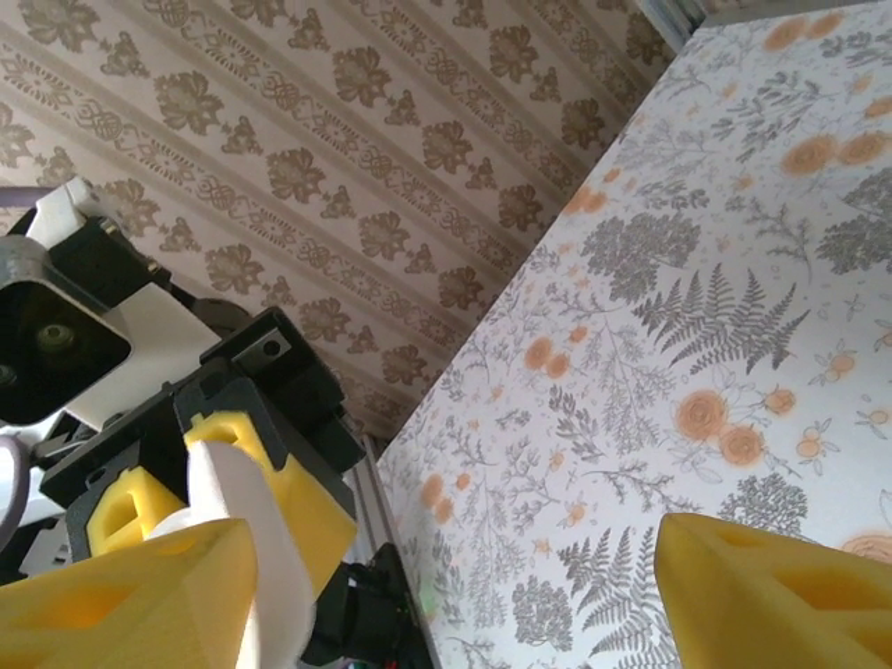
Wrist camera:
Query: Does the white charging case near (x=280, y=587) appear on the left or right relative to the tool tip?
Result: left
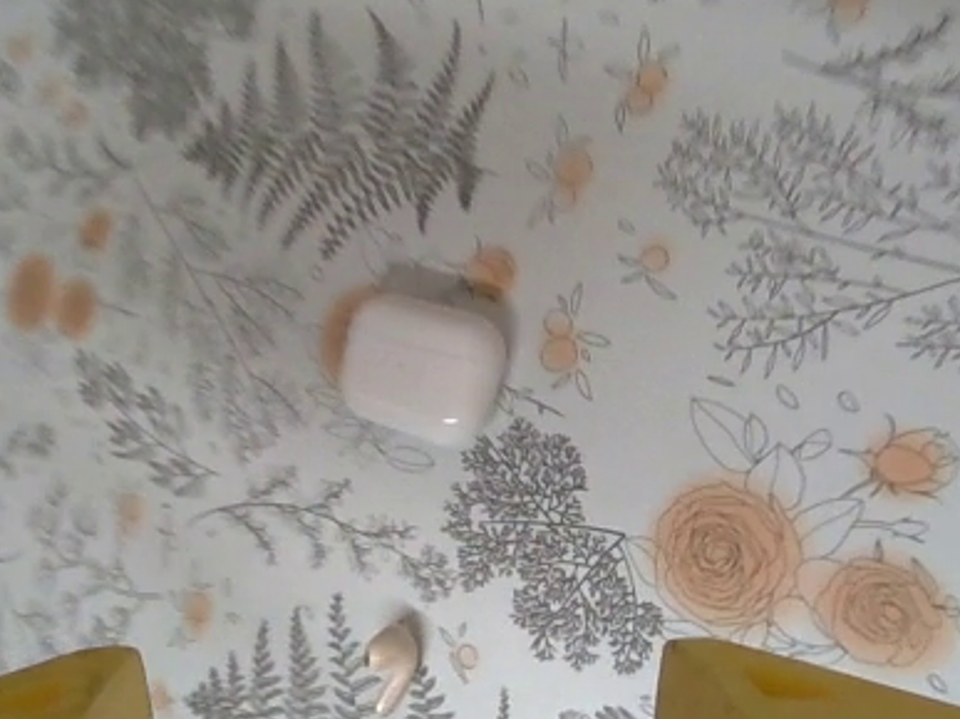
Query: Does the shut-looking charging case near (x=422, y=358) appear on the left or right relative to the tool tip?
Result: right
